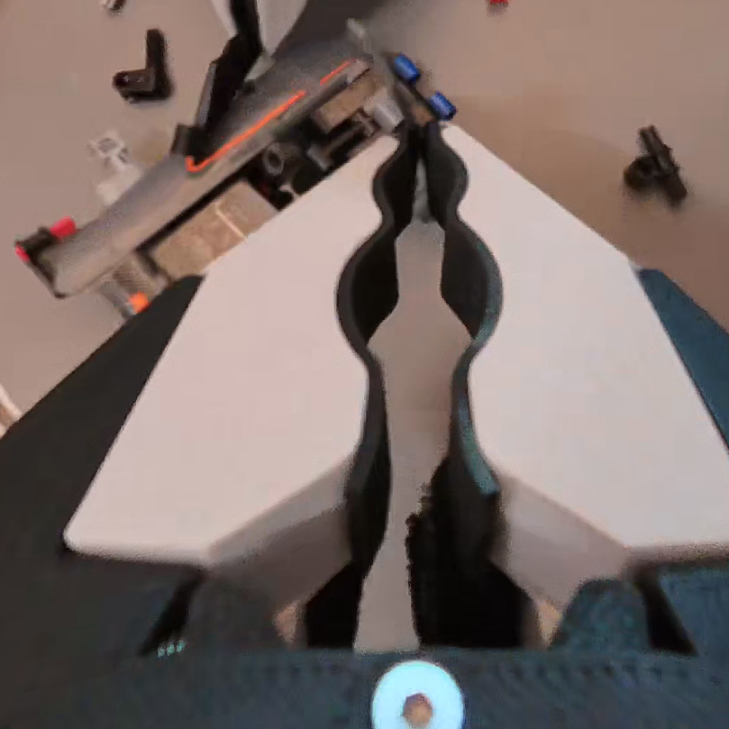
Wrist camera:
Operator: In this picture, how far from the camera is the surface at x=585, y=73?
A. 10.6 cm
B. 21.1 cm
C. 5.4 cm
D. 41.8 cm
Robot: B. 21.1 cm
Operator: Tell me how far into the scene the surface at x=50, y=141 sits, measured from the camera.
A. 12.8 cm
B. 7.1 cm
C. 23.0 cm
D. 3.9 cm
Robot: C. 23.0 cm
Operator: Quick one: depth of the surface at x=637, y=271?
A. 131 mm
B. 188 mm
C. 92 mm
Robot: C. 92 mm
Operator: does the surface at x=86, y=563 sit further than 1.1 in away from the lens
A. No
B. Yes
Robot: B. Yes
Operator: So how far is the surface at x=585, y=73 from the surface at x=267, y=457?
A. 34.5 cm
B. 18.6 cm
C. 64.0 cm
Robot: B. 18.6 cm
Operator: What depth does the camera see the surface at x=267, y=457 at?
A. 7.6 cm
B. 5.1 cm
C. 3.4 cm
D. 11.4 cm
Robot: A. 7.6 cm
